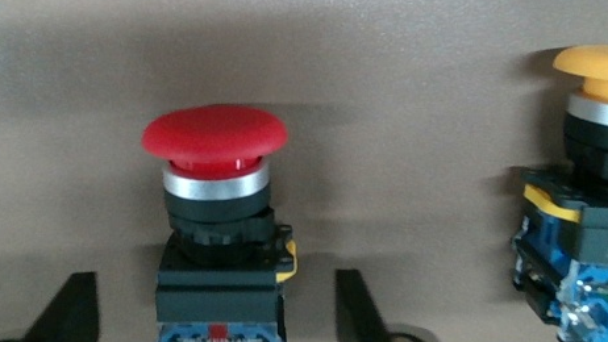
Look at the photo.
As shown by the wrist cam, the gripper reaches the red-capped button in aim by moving up.
